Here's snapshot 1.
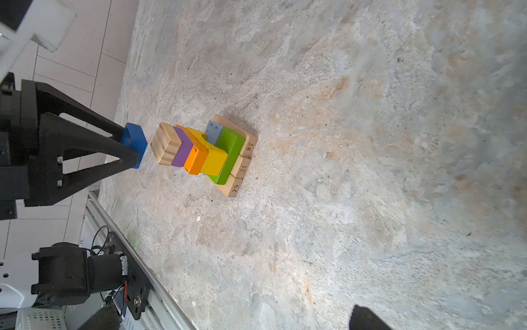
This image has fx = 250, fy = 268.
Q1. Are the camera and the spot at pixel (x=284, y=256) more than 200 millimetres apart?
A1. Yes

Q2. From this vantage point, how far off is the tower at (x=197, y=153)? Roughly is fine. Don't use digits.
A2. Two hundred fifty-four millimetres

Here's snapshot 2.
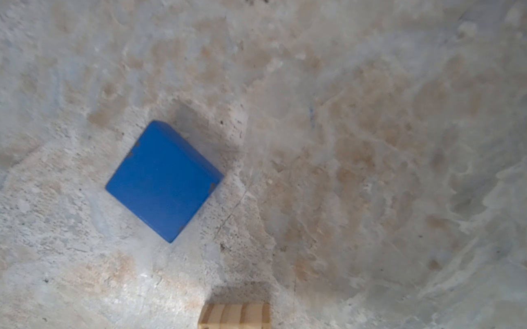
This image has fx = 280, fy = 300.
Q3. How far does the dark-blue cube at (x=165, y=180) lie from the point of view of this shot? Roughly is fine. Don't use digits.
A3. Ninety-six millimetres

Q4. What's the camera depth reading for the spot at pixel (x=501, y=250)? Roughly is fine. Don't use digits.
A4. One hundred fourteen millimetres

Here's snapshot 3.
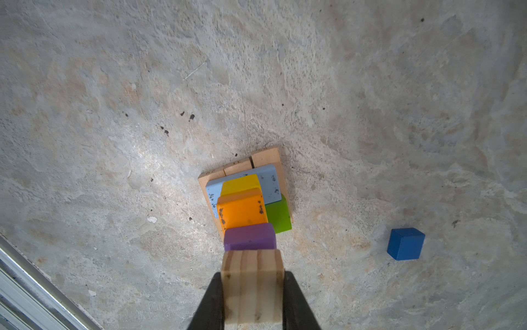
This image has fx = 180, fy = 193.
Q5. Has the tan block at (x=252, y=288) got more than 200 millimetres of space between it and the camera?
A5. No

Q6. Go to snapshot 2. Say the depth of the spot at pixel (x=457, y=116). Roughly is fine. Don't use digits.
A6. One hundred eleven millimetres

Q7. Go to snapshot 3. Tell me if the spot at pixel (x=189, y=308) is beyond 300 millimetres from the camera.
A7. No

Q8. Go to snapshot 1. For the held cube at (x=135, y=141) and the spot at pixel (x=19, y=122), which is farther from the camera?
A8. The held cube at (x=135, y=141)

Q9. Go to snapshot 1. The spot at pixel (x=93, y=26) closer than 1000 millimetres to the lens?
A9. Yes

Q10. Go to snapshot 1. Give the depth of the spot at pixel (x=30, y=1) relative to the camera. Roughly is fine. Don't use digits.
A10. One hundred thirty millimetres

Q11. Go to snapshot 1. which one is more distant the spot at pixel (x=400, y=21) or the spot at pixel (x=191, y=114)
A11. The spot at pixel (x=191, y=114)

